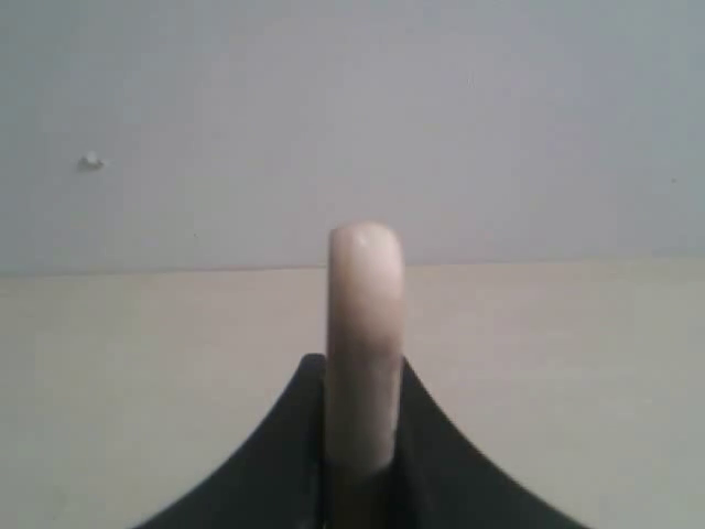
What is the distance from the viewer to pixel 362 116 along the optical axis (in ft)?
1.59

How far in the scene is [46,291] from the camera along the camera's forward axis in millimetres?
554

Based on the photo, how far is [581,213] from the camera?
517mm

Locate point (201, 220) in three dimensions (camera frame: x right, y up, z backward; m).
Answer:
(-0.150, 0.022, -0.545)

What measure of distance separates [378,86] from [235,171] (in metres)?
0.16

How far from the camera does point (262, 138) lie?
501 mm

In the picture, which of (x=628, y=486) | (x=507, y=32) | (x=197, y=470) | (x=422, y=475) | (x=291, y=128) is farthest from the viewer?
(x=291, y=128)

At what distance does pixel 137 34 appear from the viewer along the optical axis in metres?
0.47

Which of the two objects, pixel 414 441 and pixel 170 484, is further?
pixel 170 484

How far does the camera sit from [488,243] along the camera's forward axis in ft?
1.76

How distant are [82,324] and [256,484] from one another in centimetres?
48.8

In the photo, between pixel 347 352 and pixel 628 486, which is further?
pixel 628 486

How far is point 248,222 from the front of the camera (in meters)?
0.54

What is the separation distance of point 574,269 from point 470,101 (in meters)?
0.19

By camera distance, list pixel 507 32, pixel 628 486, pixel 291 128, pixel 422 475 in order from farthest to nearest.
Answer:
pixel 291 128, pixel 507 32, pixel 628 486, pixel 422 475

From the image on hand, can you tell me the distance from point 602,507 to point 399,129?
0.33 metres

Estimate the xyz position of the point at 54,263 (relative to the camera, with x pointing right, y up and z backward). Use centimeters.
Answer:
(-31.3, -2.2, -57.9)

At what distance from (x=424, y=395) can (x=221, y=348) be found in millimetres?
378

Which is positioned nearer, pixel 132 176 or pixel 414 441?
pixel 414 441

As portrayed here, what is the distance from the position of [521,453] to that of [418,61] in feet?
1.03

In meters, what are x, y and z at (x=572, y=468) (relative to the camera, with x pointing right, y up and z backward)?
(0.131, -0.134, -0.325)

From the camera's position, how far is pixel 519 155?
0.49 m

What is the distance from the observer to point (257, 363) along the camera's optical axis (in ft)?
1.42
